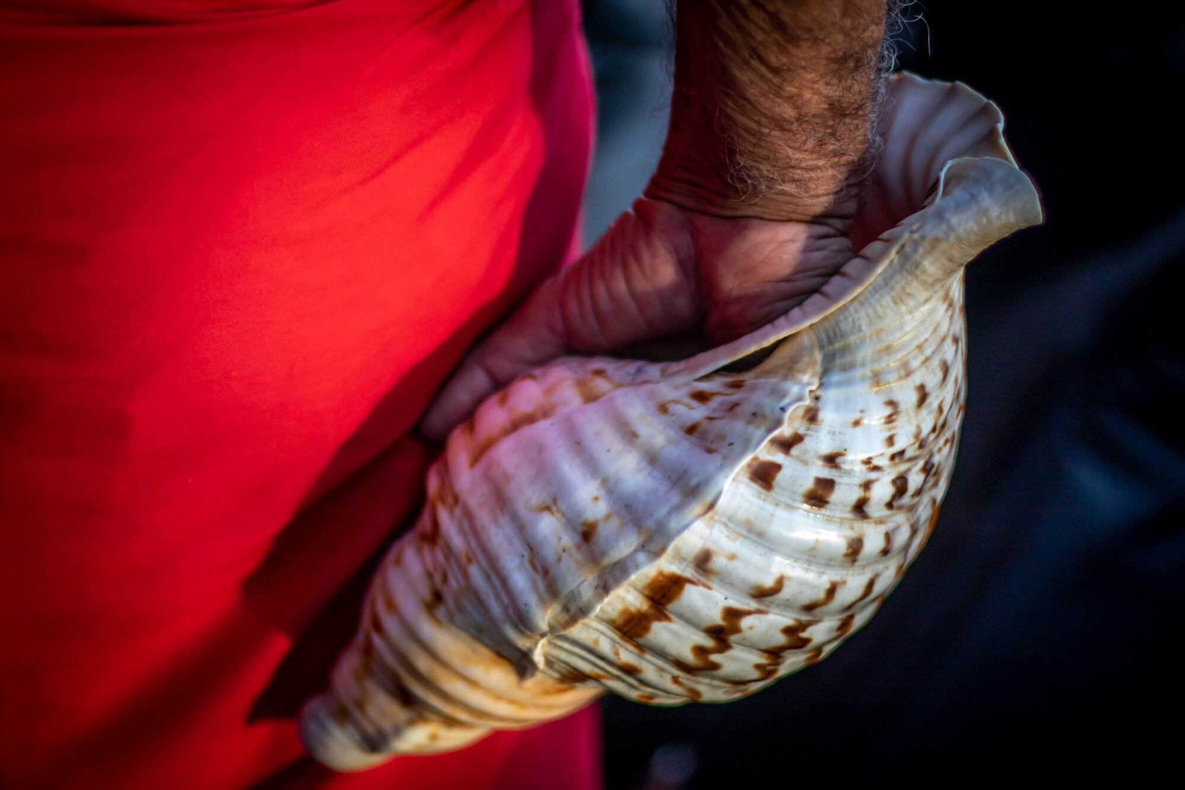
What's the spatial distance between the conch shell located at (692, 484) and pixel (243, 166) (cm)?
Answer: 19.2 centimeters
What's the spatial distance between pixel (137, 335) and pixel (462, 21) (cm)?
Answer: 17.0 centimeters
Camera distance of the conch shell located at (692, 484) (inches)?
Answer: 10.6 inches
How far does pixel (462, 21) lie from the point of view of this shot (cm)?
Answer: 30.8 centimeters
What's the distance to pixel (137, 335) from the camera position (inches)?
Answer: 11.2 inches
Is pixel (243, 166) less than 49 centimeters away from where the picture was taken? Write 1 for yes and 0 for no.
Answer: 1
